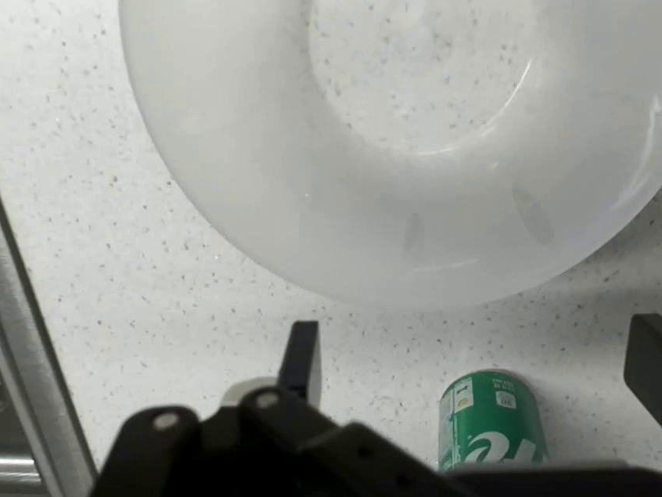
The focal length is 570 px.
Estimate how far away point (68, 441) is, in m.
0.387
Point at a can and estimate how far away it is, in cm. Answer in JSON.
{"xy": [488, 408], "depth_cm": 29.7}
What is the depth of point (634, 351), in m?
0.158
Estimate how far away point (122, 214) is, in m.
0.321
